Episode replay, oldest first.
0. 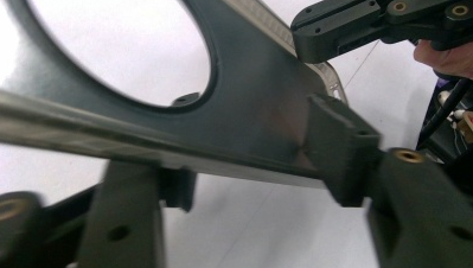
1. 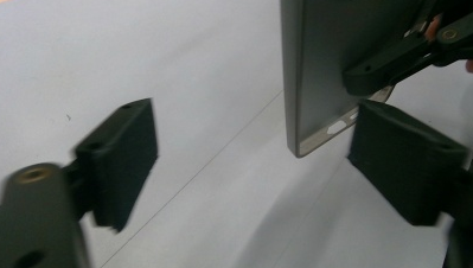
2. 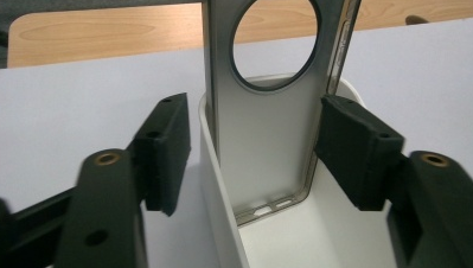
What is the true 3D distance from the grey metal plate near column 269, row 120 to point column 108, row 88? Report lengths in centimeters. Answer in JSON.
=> {"answer_cm": 16.3}
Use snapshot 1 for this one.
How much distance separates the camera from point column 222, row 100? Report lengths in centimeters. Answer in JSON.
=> {"answer_cm": 26.5}
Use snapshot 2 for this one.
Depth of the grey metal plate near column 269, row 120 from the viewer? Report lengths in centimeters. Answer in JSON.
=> {"answer_cm": 15.8}
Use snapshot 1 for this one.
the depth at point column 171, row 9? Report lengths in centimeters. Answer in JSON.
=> {"answer_cm": 32.8}
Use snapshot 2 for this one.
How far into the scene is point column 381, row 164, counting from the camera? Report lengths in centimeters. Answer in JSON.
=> {"answer_cm": 8.6}
